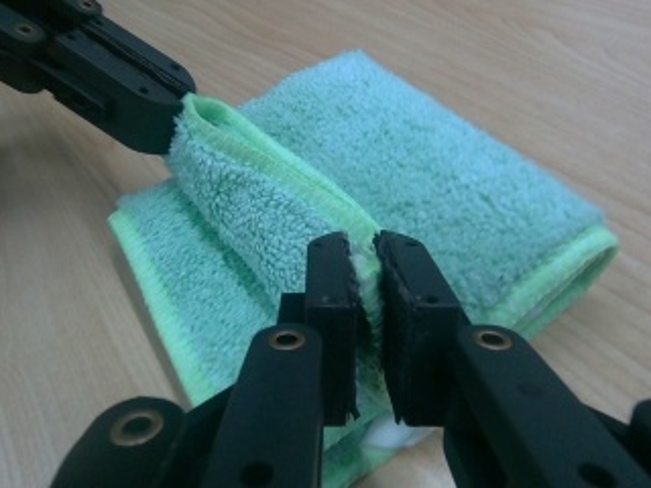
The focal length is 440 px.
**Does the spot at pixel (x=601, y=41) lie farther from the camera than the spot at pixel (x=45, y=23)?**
yes

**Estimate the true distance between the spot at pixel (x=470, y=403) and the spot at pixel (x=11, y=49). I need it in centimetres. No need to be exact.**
15 cm

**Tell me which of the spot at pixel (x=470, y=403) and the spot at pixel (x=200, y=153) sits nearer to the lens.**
the spot at pixel (x=470, y=403)

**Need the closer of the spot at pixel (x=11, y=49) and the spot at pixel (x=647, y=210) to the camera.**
the spot at pixel (x=11, y=49)

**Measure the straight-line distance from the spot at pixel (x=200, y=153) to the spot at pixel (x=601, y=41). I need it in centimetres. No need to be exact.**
24 cm

